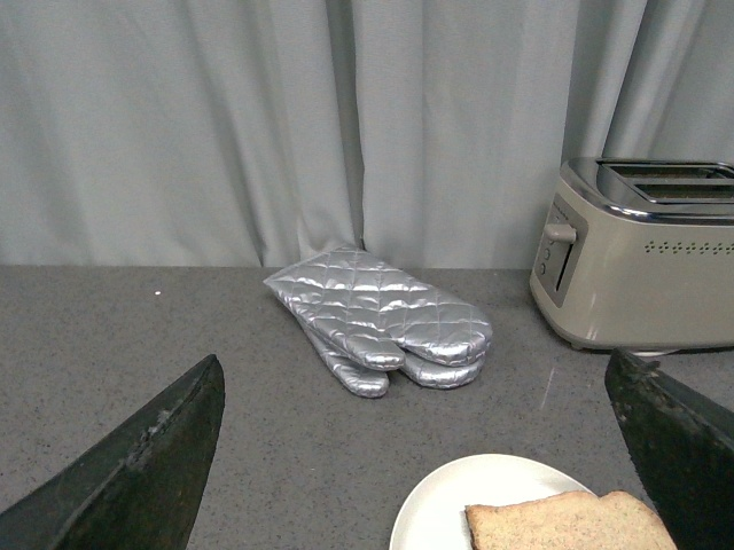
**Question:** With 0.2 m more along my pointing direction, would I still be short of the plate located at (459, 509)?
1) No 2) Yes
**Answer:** 1

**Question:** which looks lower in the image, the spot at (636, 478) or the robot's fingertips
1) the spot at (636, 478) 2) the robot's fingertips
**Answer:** 1

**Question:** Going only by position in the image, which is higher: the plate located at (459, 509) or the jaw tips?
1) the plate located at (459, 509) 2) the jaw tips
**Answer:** 2

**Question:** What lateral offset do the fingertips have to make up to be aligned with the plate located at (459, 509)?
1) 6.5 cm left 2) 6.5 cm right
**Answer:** 2

